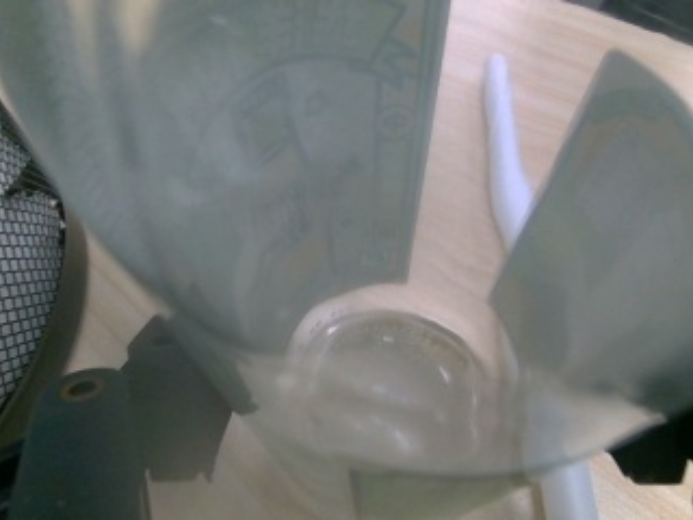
The spot at [33, 347] lies at a distance from the white strip at [507, 161] of about 7 inches.
From the lens, the white strip at [507, 161] is about 7 inches away.
Measured from the camera, the spot at [624, 63] is 8 inches away.
The segment joining the spot at [542, 174] and the spot at [620, 72] has a length of 3 inches.
